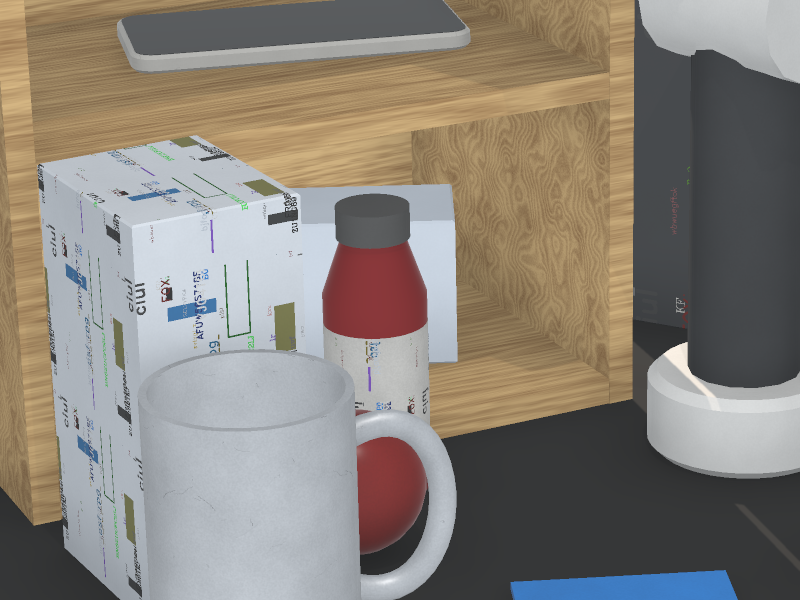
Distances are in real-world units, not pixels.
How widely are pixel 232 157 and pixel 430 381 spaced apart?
0.705 ft

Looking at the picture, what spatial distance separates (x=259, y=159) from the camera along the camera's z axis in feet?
4.477

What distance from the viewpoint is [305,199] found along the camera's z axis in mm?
1280

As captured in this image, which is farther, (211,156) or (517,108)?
(517,108)

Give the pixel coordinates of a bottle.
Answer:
[378, 306]

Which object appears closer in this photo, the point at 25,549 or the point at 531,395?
the point at 25,549

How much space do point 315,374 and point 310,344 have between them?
0.814 feet

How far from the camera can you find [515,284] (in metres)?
1.319

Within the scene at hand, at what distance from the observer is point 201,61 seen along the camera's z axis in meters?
1.216

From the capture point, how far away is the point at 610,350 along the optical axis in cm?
124.5

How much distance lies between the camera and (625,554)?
1111 mm

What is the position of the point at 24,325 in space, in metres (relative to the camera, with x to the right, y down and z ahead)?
(-0.147, 0.010, 1.119)

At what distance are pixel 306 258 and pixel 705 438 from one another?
20.0 cm

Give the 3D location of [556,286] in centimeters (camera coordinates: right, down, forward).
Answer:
(7.0, -0.6, 128.1)

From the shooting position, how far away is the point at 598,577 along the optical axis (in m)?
1.085

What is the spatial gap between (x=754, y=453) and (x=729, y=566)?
8.1cm

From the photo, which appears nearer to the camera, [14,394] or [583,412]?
[14,394]

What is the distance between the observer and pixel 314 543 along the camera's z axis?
0.981 metres
